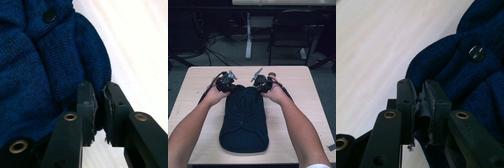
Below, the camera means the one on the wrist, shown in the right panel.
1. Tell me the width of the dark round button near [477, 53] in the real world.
11 millimeters
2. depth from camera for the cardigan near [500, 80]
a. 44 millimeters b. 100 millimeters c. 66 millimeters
b
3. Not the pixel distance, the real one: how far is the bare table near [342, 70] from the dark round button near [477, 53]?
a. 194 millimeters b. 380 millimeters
a
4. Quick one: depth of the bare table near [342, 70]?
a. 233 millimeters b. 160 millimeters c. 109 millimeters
a
